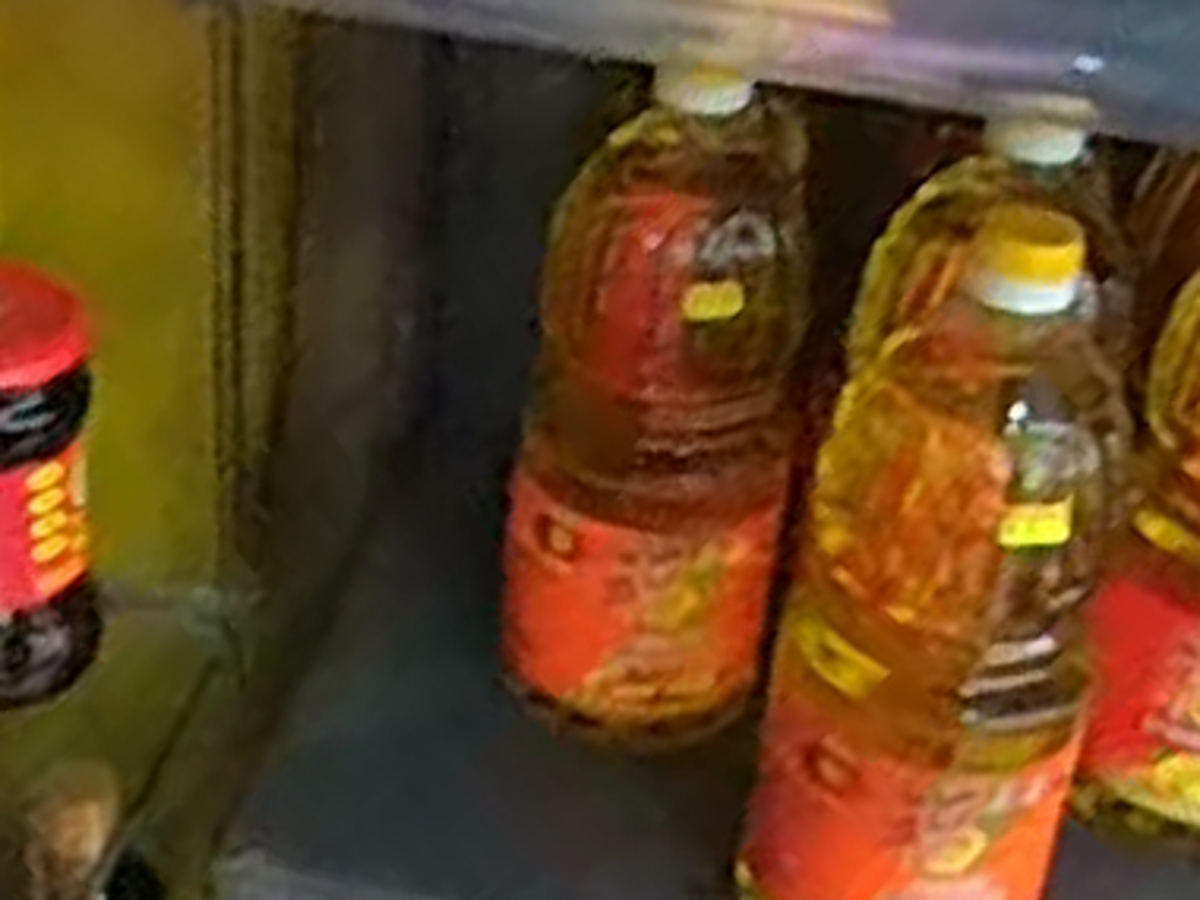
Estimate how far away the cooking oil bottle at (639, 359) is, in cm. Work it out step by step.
Endpoints: (721, 66), (617, 738)
Actual size ≈ 26.1 cm
Apparent size = √((721 − 617)² + (738 − 66)²) = 680 px
Focal length ≈ 2200 px
Depth = focal length × actual size ÷ apparent size = 2200 × 26.1 ÷ 680 = 84.4 cm
